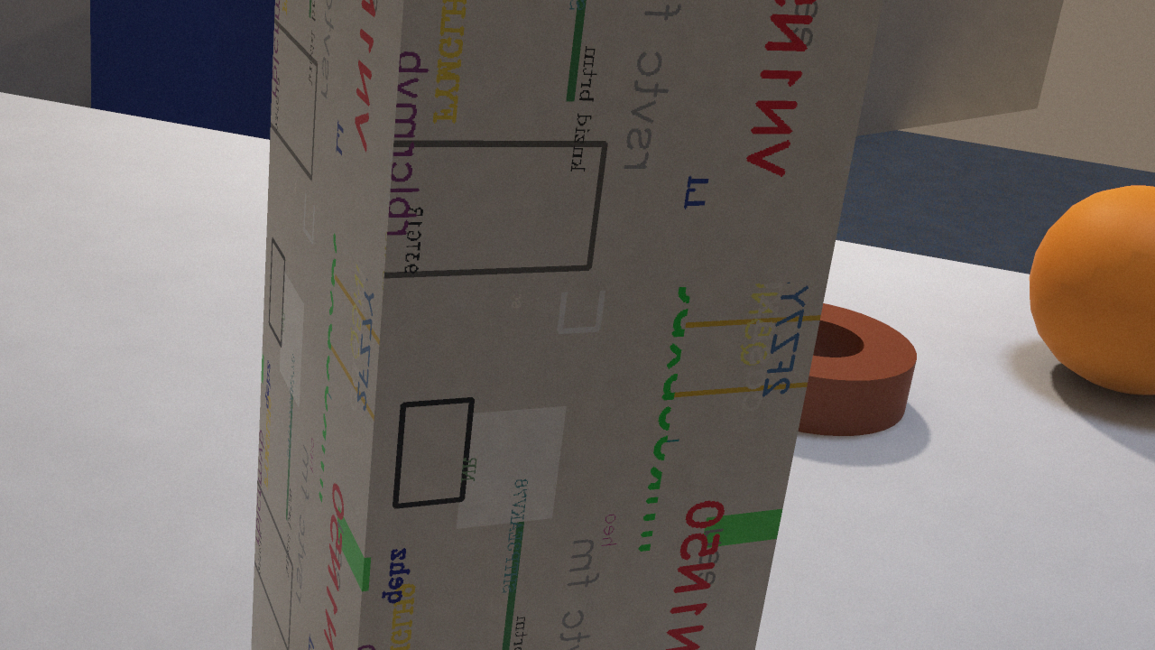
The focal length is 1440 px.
Estimate the distance from the camera to the spot at pixel (420, 248).
a: 346 millimetres
b: 614 millimetres
c: 195 millimetres
Answer: c
the spot at pixel (843, 299) vs the spot at pixel (399, 122), which is further away
a: the spot at pixel (843, 299)
b: the spot at pixel (399, 122)
Answer: a
How far from the camera would you say the spot at pixel (48, 608) is?
a: 497 millimetres
b: 130 millimetres
c: 318 millimetres
d: 203 millimetres
Answer: c
